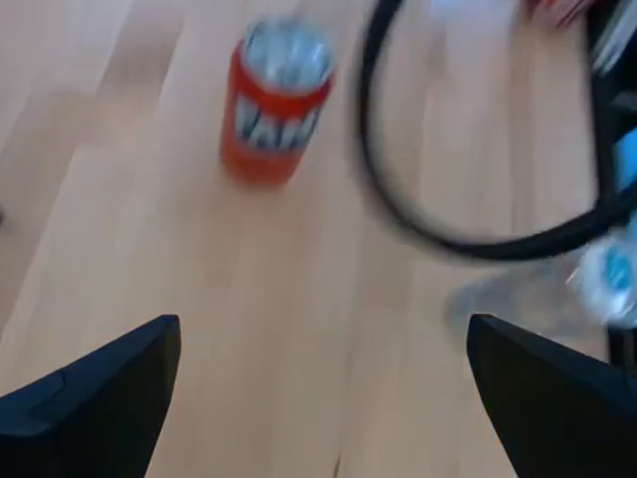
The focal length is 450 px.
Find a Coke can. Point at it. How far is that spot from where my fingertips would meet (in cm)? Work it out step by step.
Where the fingertips would meet: at (319, 333), depth ≈ 11.0 cm
Coke can: at (281, 57), depth ≈ 26.2 cm
Forward = object depth - fingertip depth = 26.2 - 11.0 = 15.2 cm
Right of the fingertips ≈ -0.8 cm
Down from the fingertips ≈ -13.4 cm
Straight-line distance = √(forward² + right² + down²) = √(15.2² + (-0.8)² + (-13.4)²) = 20.3 cm
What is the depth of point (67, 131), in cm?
34.9
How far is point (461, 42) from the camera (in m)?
0.466
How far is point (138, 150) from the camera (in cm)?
35.5
